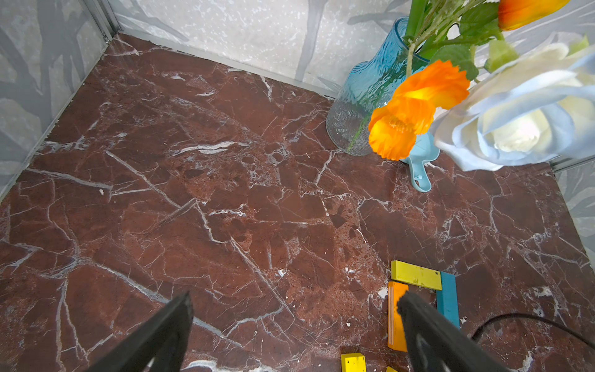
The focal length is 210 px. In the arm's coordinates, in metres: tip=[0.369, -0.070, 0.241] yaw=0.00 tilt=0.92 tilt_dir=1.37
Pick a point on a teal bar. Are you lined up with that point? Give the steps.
Teal bar: at (447, 298)
Spot straight below the gripper: (255, 292)
Gap right in the image ≈ 0.321 m
Gap up in the image ≈ -0.011 m
Image right, in the arm's axes = (cos(yaw), sin(yaw)) = (cos(0.00), sin(0.00)) = (1.000, 0.000)
Image up, in the arm's axes = (-sin(yaw), cos(yaw)) = (0.000, 1.000)
Move = gap right · image right + gap up · image up = 0.321 · (1.000, 0.000) + (-0.011) · (0.000, 1.000) = (0.321, -0.011) m
Goal = tip + move = (0.369, -0.070) + (0.321, -0.011) = (0.690, -0.081) m
Length of the move = √(0.321² + (-0.011)²) = 0.321 m
Lined up (within 0.02 m)? 0.321 ≥ 0.02, so no
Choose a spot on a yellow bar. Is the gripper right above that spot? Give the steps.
Yellow bar: at (416, 275)
Spot straight below the gripper: (255, 292)
Gap right in the image ≈ 0.267 m
Gap up in the image ≈ 0.023 m
Image right, in the arm's axes = (cos(yaw), sin(yaw)) = (cos(0.00), sin(0.00)) = (1.000, 0.000)
Image up, in the arm's axes = (-sin(yaw), cos(yaw)) = (0.000, 1.000)
Move = gap right · image right + gap up · image up = 0.267 · (1.000, 0.000) + 0.023 · (0.000, 1.000) = (0.267, 0.023) m
Goal = tip + move = (0.369, -0.070) + (0.267, 0.023) = (0.636, -0.047) m
Length of the move = √(0.267² + 0.023²) = 0.268 m
Lined up (within 0.02 m)? 0.268 ≥ 0.02, so no
